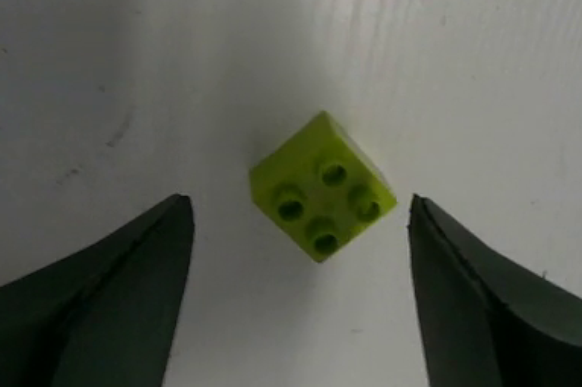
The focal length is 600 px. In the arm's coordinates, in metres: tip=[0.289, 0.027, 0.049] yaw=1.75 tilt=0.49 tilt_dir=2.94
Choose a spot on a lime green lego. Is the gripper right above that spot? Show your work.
Lime green lego: pixel (318, 188)
Going straight down, the gripper lands at: (285, 158)
Error right in the picture ≈ 0.008 m
Error up in the picture ≈ -0.008 m
Picture right, in the arm's axes = (cos(yaw), sin(yaw)) = (cos(1.75), sin(1.75)) = (-0.178, 0.984)
Picture up, in the arm's axes = (-sin(yaw), cos(yaw)) = (-0.984, -0.178)
Move = error right * picture right + error up * picture up = 0.008 * (-0.178, 0.984) + (-0.008) * (-0.984, -0.178) = (0.006, 0.009) m
Goal = tip + move = (0.289, 0.027) + (0.006, 0.009) = (0.295, 0.036) m
Length of the move = sqrt(0.006^2 + 0.009^2) = 0.011 m
Lined up (within 0.02 m)? 0.011 < 0.02, so yes
